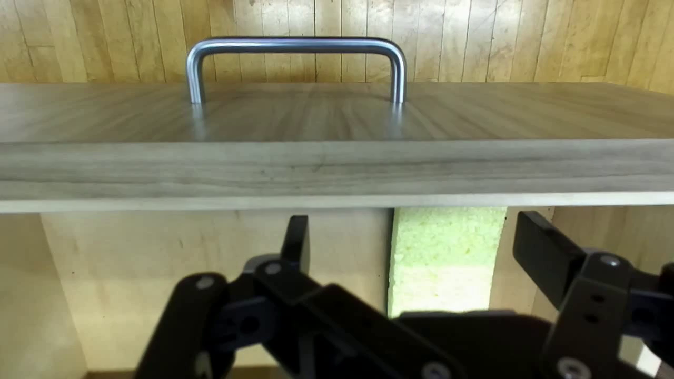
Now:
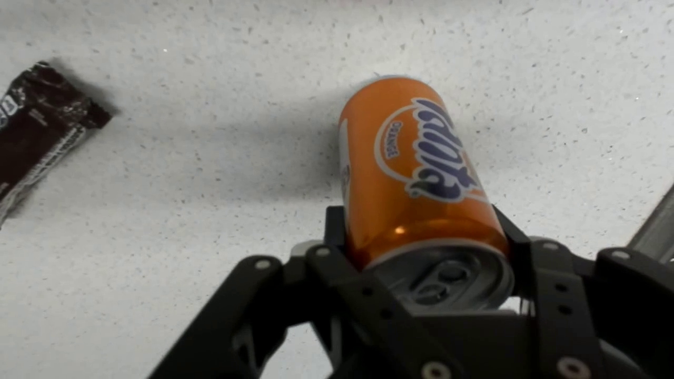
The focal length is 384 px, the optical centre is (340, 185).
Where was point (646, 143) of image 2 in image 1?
out of view
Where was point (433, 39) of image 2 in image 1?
out of view
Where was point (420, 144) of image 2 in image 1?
out of view
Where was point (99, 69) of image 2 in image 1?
out of view
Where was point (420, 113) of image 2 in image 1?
out of view
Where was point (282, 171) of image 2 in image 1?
out of view
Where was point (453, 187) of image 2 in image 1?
out of view
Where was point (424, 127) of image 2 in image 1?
out of view
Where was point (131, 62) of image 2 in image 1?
out of view
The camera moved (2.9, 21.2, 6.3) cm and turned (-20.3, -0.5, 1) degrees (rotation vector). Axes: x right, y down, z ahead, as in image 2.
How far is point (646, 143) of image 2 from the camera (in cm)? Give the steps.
Same point in image 1: out of view, so can't triangulate
Depth by eye ≈ 22.5 cm
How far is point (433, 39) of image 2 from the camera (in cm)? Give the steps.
Same point in image 1: out of view, so can't triangulate
Depth by eye ≈ 17.7 cm
